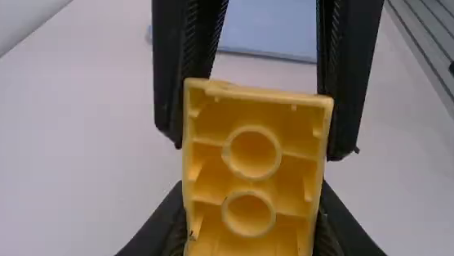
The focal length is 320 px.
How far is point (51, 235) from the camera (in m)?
0.281
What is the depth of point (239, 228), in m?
0.076
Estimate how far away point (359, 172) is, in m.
0.366
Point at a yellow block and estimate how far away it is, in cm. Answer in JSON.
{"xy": [254, 142], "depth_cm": 7.4}
